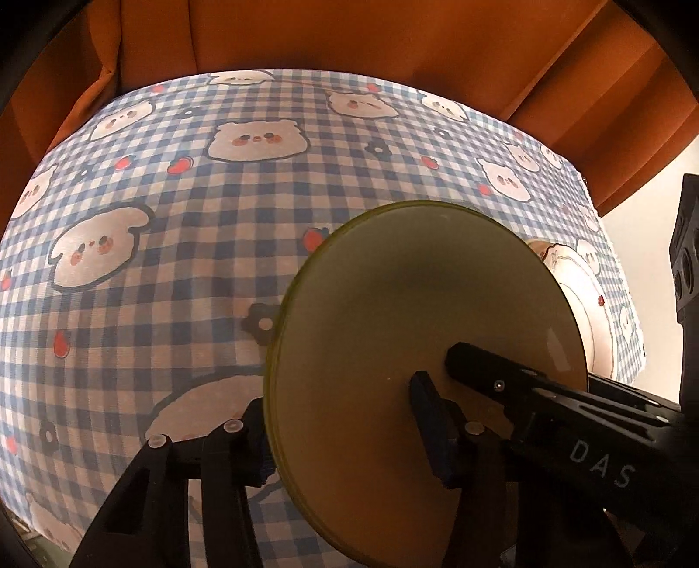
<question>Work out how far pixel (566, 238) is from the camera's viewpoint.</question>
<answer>32.4 cm from the camera.</answer>
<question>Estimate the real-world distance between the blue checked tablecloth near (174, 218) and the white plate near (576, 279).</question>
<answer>Best guess: 38.9 cm.</answer>
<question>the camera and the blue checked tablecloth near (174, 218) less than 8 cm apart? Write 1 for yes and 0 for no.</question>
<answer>0</answer>
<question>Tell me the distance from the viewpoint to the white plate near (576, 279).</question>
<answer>Estimated at 21.8 cm.</answer>
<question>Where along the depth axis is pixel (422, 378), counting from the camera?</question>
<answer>The camera is 10.8 cm from pixel (422, 378).</answer>
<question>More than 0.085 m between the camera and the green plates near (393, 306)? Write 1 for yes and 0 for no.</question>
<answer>1</answer>
